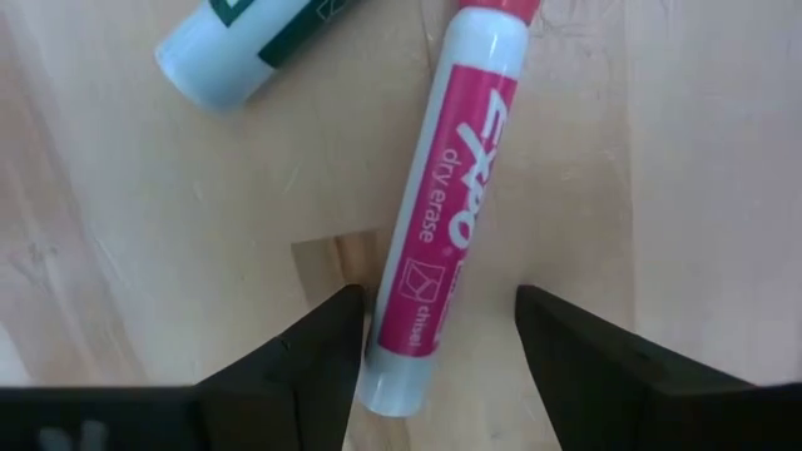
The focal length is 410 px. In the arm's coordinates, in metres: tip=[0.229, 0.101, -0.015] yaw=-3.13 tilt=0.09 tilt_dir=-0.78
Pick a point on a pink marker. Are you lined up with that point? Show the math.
Pink marker: pixel (450, 213)
Where the gripper would land: (441, 297)
Gap right in the image ≈ 0.001 m
Gap up in the image ≈ 0.027 m
Image right, in the arm's axes = (cos(yaw), sin(yaw)) = (cos(-3.13), sin(-3.13)) = (-1.000, -0.012)
Image up, in the arm's axes = (-sin(yaw), cos(yaw)) = (0.012, -1.000)
Move = gap right × image right + gap up × image up = 0.001 × (-1.000, -0.012) + 0.027 × (0.012, -1.000) = (-0.001, -0.027) m
Goal = tip + move = (0.229, 0.101) + (-0.001, -0.027) = (0.228, 0.074) m
Length of the move = √((-0.001)² + (-0.027)²) = 0.027 m
Lined up (within 0.02 m)? 0.027 ≥ 0.02, so no
